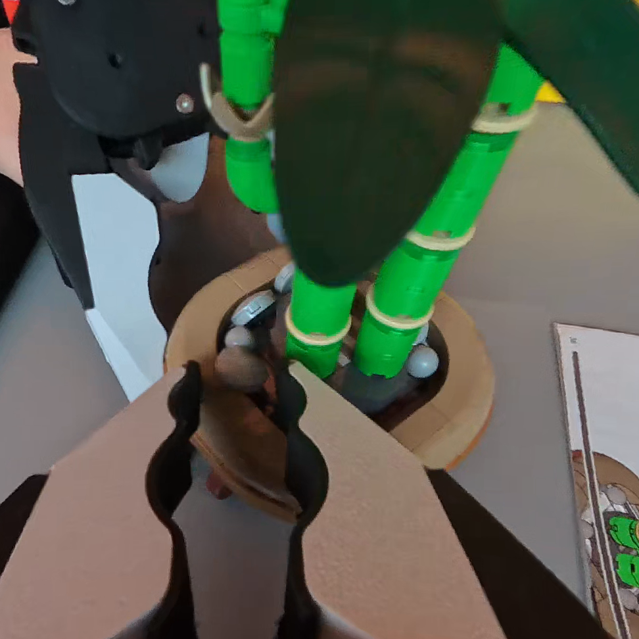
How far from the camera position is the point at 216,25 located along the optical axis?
18.3 centimetres

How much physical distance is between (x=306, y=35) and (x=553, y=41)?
0.075ft

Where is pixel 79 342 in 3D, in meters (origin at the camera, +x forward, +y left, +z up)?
(0.219, 0.104, -0.011)

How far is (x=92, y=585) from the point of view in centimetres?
6.5

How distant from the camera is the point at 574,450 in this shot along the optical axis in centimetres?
21.4

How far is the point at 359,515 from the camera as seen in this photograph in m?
0.083

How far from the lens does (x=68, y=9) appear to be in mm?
164

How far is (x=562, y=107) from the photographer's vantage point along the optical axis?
376 mm

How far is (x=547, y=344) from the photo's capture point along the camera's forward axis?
0.250m

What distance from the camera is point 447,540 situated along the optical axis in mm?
80

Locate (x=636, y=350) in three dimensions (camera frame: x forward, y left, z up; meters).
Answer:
(0.253, -0.135, -0.017)

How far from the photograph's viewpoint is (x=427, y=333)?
17.8 centimetres

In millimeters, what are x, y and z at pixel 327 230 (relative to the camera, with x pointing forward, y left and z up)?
(41, 0, 6)
